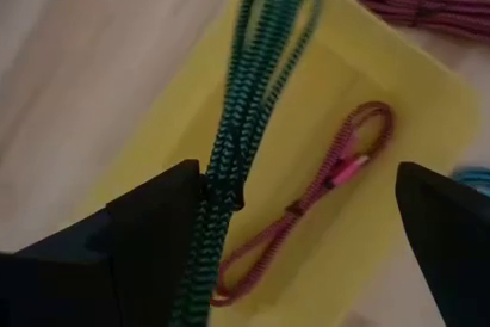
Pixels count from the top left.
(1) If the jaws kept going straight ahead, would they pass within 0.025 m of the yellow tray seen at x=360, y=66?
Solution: no
